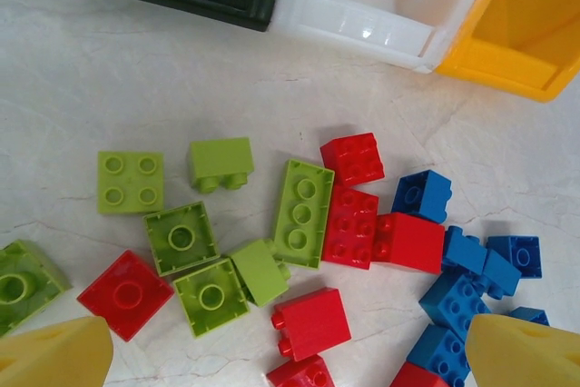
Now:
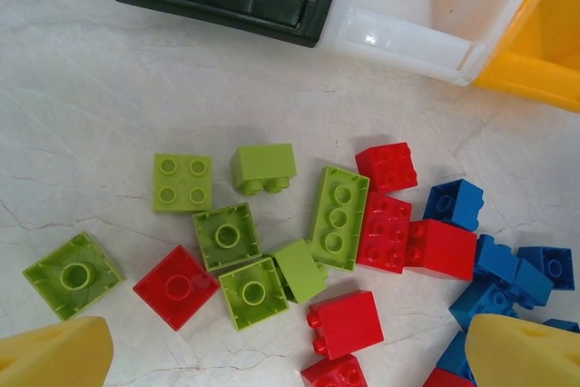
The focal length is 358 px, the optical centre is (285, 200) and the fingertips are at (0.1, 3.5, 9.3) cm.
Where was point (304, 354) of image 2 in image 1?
[270, 356]
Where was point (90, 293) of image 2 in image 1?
[30, 306]
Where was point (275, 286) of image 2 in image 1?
[235, 288]
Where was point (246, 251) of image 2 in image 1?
[205, 252]
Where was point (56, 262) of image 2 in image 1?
out of view
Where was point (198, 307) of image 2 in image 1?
[151, 315]
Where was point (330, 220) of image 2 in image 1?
[294, 216]
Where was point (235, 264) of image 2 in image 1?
[190, 268]
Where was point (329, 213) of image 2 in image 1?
[293, 208]
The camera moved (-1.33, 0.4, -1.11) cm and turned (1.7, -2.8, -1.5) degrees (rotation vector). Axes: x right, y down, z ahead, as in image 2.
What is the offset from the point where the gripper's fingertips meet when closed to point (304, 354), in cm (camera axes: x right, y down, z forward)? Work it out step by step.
In image 1: (270, 356)
Lens distortion: small
Corrected for the turn = (270, 356) rotated by (-1.7, 2.8, 1.5) degrees = (283, 368)
Disparity in x = 283 - 304 = -21 px
Pixels from centre = 283 - 285 = -2 px
Depth = (focal length * move right - pixels from centre * move ahead) / disparity = (358 * (-1.33) - (-2) * (-1.11)) / (-21) = (-476.14 - 2.22) / (-21) = -478.36 / (-21) = 22.8 cm
Right of the camera = (x - centre x) * depth / focal length = (304 - 285) * 22.8 / 358 = 1.2 cm
Down from the camera = (y - centre y) * depth / focal length = (354 - 200) * 22.8 / 358 = 9.8 cm
From the fingertips = (right, down, depth) - fingertips = (1.2, 9.8, 22.8) - (0.1, 3.5, 9.3) = (1.1, 6.3, 13.5) cm
Between the fingers? no
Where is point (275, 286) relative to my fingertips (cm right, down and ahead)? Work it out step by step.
In image 1: (235, 288)
Lens distortion: small
Corrected for the turn = (235, 288) rotated by (-1.7, 2.8, 1.5) degrees = (250, 298)
Disparity in x = 250 - 275 = -25 px
Pixels from centre = 250 - 285 = -35 px
Depth = (focal length * move right - pixels from centre * move ahead) / disparity = (358 * (-1.33) - (-35) * (-1.11)) / (-25) = (-476.14 - 38.85) / (-25) = -514.99 / (-25) = 20.6 cm
Right of the camera = (x - centre x) * depth / focal length = (275 - 285) * 20.6 / 358 = -0.6 cm
Down from the camera = (y - centre y) * depth / focal length = (286 - 200) * 20.6 / 358 = 4.9 cm
From the fingertips = (right, down, depth) - fingertips = (-0.6, 4.9, 20.6) - (0.1, 3.5, 9.3) = (-0.7, 1.4, 11.3) cm
Between the fingers? no
